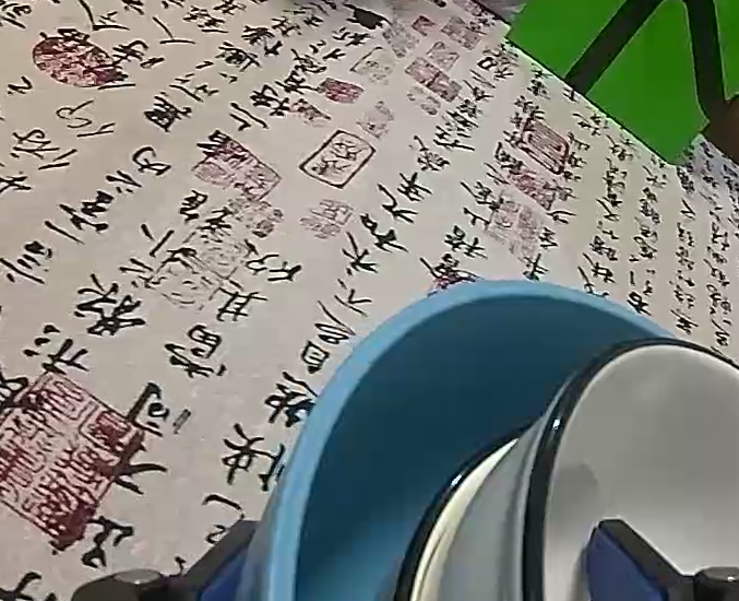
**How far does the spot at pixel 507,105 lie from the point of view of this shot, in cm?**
54.2cm

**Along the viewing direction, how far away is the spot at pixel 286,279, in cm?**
31.8cm

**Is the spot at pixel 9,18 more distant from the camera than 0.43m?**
No

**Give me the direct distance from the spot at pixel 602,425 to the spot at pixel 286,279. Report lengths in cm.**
19.3cm

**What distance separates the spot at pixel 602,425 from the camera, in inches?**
5.6in

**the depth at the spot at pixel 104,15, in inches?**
14.8in

